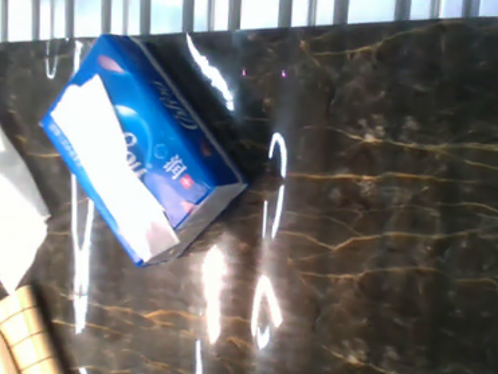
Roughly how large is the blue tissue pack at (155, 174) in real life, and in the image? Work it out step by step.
True span ~ 14.4 cm
Endpoints: (78, 71), (199, 233)
Apparent span = sqrt((199 - 78)**2 + (233 - 71)**2) = 202 px
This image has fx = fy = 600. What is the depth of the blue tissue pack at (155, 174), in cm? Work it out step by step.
Distance from the camera = focal length * true span / apparent span = 600 * 14.4 / 202 = 42.8 cm
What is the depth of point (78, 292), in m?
0.521
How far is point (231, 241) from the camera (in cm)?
44.1
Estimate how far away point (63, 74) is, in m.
0.506
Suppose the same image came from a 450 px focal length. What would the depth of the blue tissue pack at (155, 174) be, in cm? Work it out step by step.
Distance from the camera = focal length * true span / apparent span = 450 * 14.4 / 202 = 32.1 cm
